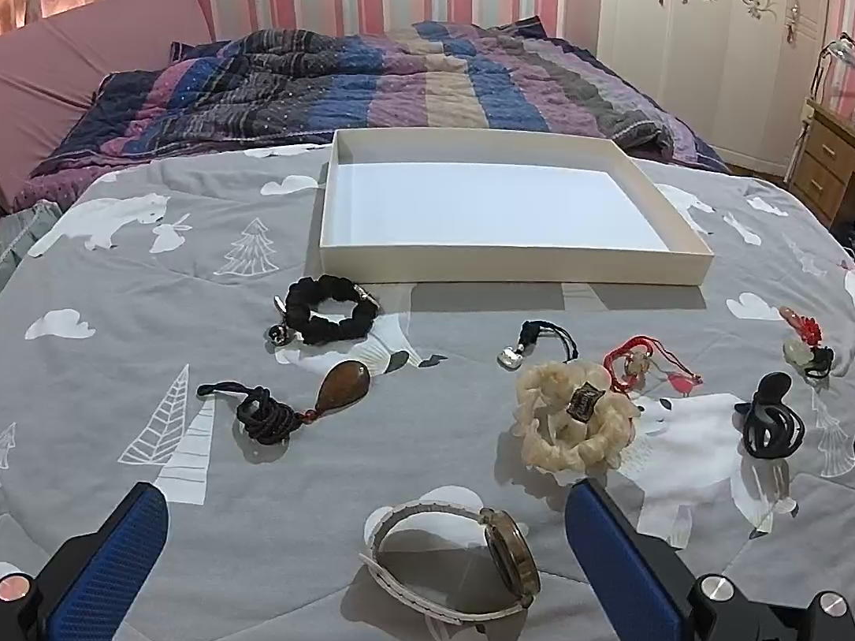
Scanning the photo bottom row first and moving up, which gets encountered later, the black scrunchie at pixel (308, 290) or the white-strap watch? the black scrunchie
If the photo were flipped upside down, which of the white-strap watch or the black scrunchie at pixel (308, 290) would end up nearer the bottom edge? the black scrunchie
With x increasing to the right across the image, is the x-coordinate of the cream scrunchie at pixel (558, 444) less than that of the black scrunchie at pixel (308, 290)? no
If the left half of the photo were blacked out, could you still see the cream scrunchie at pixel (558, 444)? yes
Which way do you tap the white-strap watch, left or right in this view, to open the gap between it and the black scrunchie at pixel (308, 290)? right
